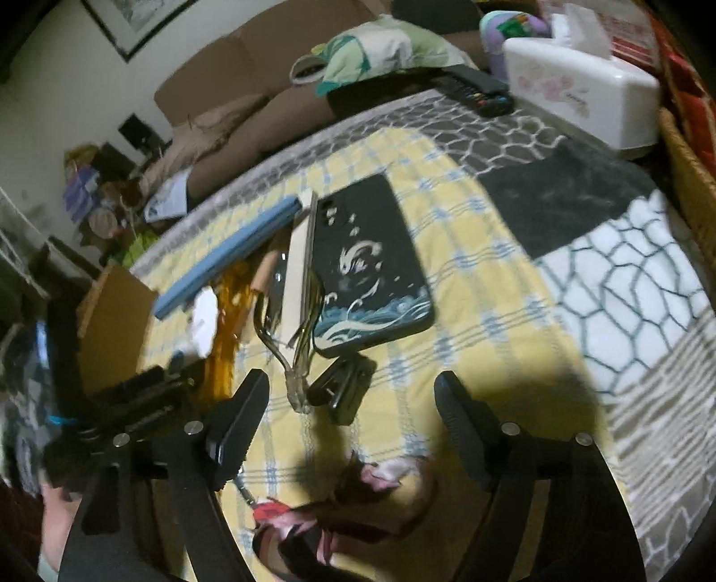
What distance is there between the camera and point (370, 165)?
0.832 ft

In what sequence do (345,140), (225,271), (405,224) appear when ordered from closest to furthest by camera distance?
(405,224)
(225,271)
(345,140)

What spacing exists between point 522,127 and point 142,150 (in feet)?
6.206

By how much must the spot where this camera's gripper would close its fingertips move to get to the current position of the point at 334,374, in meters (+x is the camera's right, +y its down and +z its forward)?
(-0.010, 0.003, 0.011)

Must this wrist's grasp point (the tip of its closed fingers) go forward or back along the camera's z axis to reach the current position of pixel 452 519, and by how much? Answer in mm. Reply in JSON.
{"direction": "back", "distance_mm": 44}

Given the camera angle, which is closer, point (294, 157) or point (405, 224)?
point (405, 224)

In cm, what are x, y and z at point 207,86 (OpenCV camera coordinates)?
(-72.1, -106.0, 93.9)

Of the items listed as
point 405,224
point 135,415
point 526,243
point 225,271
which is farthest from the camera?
point 225,271

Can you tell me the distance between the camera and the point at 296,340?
16.7cm

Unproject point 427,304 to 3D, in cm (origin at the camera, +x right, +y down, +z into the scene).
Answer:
(4.0, 0.4, 14.2)

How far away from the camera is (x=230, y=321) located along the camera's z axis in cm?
19.6

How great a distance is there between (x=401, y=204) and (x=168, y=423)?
0.724 feet

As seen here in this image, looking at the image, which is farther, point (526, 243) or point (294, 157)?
point (294, 157)

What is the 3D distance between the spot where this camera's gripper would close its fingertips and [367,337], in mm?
26

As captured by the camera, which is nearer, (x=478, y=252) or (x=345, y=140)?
(x=478, y=252)

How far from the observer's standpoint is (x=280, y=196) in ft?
0.989

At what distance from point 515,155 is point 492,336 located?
0.174 m

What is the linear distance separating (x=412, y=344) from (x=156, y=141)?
1.870m

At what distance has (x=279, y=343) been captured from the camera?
173 millimetres

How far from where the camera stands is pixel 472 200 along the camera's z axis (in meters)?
0.174

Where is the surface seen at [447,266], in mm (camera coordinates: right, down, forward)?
(57, -19, 155)

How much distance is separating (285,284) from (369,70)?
0.713 meters

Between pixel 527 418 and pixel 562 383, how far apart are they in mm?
24

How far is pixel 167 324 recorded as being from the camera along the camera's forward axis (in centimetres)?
27.5

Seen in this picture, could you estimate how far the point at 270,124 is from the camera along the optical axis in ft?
2.403

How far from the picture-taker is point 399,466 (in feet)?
0.348

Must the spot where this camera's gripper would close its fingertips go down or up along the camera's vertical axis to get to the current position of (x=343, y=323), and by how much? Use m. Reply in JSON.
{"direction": "up", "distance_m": 0.021}
